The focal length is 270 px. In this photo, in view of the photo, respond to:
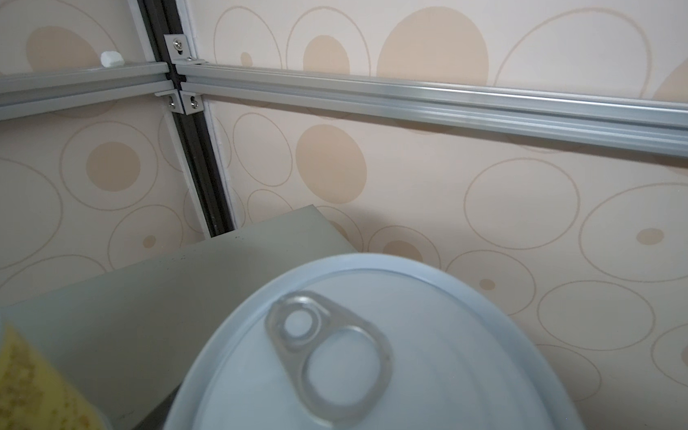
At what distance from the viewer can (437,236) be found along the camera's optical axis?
0.34 meters

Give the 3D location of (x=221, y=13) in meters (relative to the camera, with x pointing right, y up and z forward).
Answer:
(-0.143, 0.222, 0.320)

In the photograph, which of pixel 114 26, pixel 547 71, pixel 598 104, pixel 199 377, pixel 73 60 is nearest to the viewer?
pixel 199 377

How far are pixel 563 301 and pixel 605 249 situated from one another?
0.08 meters

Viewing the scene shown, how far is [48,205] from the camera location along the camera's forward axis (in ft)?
1.00

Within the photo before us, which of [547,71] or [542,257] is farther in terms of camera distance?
[542,257]

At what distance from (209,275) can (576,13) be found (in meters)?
0.30

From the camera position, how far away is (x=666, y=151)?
185 mm

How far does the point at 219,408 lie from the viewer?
0.08m

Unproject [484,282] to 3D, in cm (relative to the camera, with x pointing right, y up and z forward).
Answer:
(18.1, -8.1, 34.8)

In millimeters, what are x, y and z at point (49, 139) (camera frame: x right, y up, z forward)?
(-303, 74, 292)

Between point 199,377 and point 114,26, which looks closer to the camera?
point 199,377

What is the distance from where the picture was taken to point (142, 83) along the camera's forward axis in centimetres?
33.1

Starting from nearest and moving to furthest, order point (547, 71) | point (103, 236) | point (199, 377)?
point (199, 377) → point (547, 71) → point (103, 236)

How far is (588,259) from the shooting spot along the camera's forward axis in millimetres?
277

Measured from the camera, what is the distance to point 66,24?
0.925ft

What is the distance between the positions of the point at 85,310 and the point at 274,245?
9.6 centimetres

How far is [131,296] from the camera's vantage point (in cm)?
15.1

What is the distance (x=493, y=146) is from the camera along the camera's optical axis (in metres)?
0.26

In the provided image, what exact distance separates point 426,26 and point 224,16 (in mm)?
239

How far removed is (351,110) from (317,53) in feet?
0.25

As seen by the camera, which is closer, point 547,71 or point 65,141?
point 547,71

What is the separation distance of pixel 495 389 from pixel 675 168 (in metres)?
0.28
